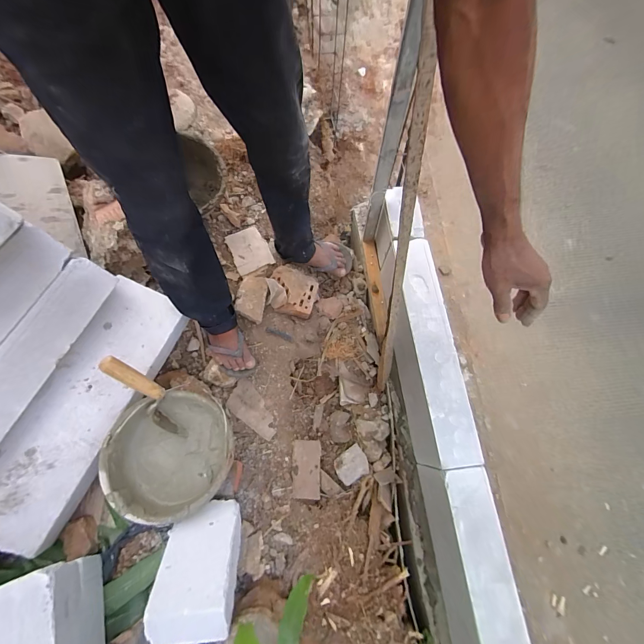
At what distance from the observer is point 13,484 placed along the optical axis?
0.63m

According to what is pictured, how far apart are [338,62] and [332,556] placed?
87.68 inches

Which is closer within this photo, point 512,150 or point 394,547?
point 512,150

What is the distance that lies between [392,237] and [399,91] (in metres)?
0.34

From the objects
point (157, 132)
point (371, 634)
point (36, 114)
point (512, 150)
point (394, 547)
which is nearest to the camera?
point (512, 150)

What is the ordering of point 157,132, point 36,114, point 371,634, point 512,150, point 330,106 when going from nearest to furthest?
1. point 512,150
2. point 157,132
3. point 371,634
4. point 36,114
5. point 330,106

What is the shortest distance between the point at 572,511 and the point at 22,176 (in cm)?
236.0

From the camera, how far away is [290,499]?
2.612ft

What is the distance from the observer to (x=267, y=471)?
828 millimetres

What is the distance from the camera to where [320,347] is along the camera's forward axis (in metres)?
1.02

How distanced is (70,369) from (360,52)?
2.67 metres

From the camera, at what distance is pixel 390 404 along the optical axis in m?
0.95

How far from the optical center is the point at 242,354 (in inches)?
34.87

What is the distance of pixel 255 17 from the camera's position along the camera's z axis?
43.8 centimetres

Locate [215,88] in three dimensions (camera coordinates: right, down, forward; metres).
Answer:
(-0.170, -0.372, 0.505)

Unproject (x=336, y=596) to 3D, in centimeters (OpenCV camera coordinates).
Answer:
(3.0, 58.8, 68.0)

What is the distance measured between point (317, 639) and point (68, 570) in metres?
0.48

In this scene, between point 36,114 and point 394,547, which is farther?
point 36,114

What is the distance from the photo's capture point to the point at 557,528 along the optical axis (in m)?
1.40

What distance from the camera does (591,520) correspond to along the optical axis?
1423 millimetres

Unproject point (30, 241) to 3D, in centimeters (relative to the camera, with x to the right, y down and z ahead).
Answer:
(-57.3, -15.9, 62.4)

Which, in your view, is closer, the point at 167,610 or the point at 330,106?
the point at 167,610

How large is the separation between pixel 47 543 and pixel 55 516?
0.06m
